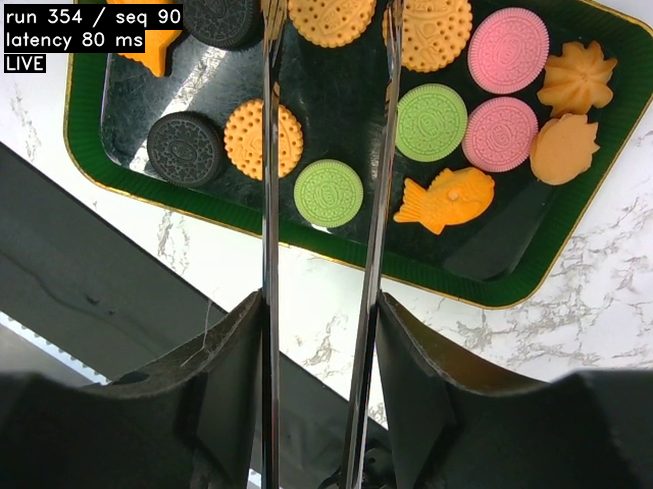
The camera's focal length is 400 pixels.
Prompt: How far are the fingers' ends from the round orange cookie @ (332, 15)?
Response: The round orange cookie @ (332, 15) is 160 mm away.

